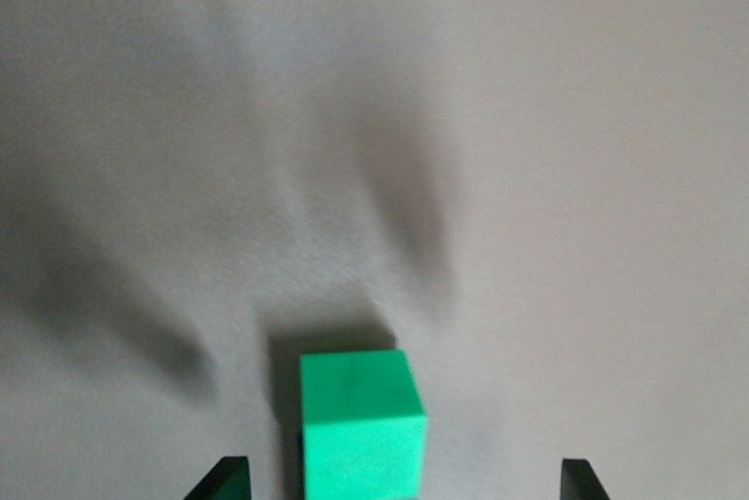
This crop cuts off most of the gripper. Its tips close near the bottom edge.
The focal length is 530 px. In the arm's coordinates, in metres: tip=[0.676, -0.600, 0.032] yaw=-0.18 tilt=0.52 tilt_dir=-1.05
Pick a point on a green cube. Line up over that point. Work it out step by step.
Green cube: at (364, 417)
Going straight down, the gripper lands at: (406, 492)
Error right in the image ≈ -0.011 m
Error up in the image ≈ 0.036 m
Image right, in the arm's axes = (cos(yaw), sin(yaw)) = (cos(-0.18), sin(-0.18)) = (0.984, -0.179)
Image up, in the arm's axes = (-sin(yaw), cos(yaw)) = (0.179, 0.984)
Move = error right × image right + error up × image up = -0.011 × (0.984, -0.179) + 0.036 × (0.179, 0.984) = (-0.004, 0.037) m
New position = tip + move = (0.676, -0.600) + (-0.004, 0.037) = (0.672, -0.563) m
Distance to move = √((-0.004)² + 0.037²) = 0.037 m
Already lined up (within 0.02 m)? 0.037 ≥ 0.02, so no
